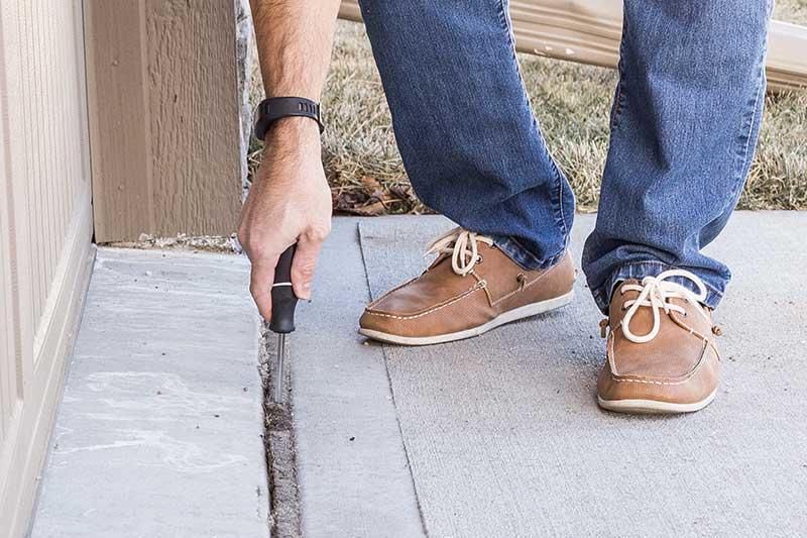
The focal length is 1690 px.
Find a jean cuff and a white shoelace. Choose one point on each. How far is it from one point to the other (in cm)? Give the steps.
Jean cuff: pixel (655, 272), depth ≈ 214.6 cm
White shoelace: pixel (660, 300), depth ≈ 211.7 cm
Offset across the image ≈ 3.5 cm
Depth offset = 214.6 - 211.7 = 2.9 cm
Distance = √(offset across the image² + depth offset²) = √(3.5² + 2.9²) = 4.5 cm
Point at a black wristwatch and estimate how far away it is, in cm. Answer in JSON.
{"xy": [284, 111], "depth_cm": 184.6}
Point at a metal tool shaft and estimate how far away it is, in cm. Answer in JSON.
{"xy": [279, 370], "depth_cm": 197.1}
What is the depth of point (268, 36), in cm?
186.3
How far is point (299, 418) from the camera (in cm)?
200.3
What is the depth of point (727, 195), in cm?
213.8
